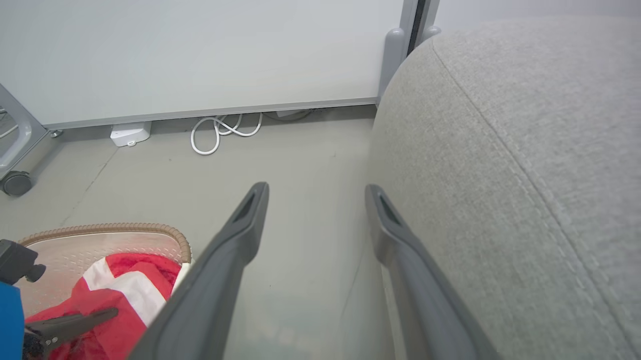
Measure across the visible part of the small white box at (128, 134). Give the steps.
Real size ≈ 10.2 cm
Edge pixels: (110, 136), (149, 132)
Size in the image = √((149 − 110)² + (136 − 132)²) = 39 px
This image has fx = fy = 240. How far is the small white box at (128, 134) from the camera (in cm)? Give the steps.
Distance = focal length × real size / size in the image = 240 × 10.2 / 39 = 62.8 cm
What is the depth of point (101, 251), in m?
0.354
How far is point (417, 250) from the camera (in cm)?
7.2
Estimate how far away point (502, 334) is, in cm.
11.0
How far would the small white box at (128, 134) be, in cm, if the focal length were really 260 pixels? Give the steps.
Distance = focal length × real size / size in the image = 260 × 10.2 / 39 = 68.0 cm
